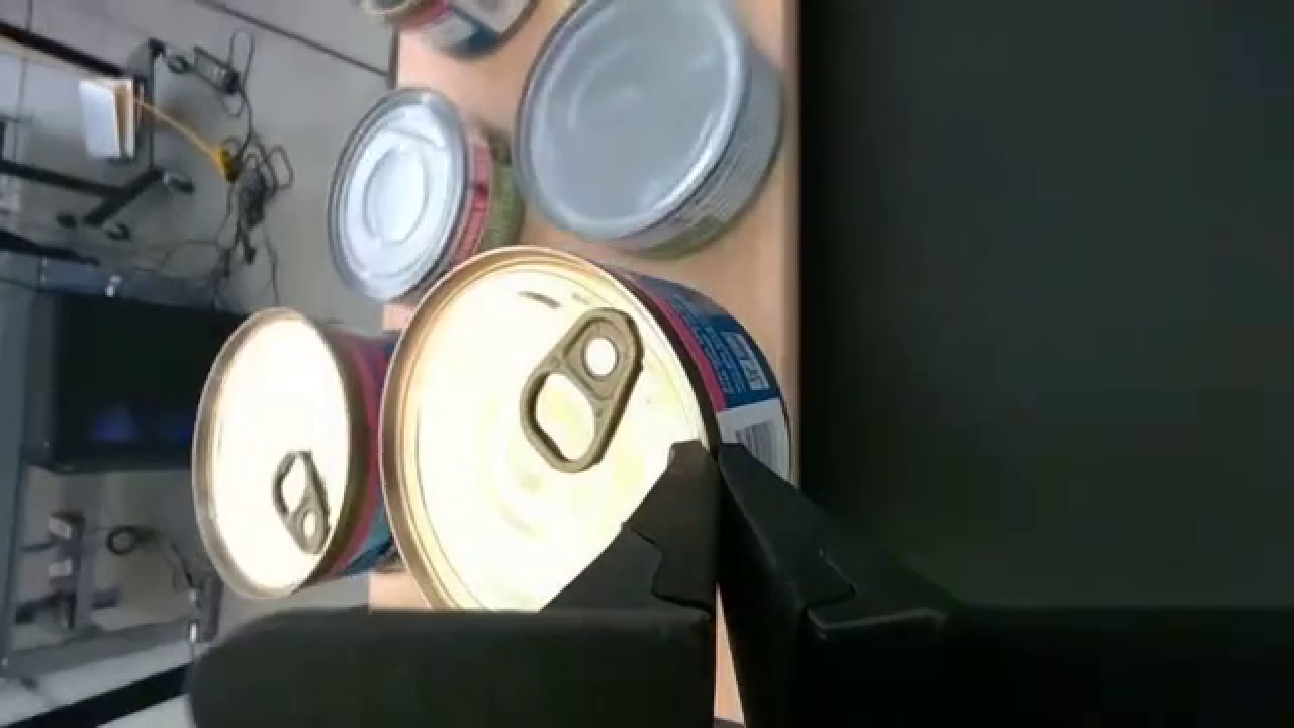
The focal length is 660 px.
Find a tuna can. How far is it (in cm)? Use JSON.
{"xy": [573, 365], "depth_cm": 12.5}
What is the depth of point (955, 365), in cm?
21.7
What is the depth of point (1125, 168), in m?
0.20
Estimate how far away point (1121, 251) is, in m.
0.19
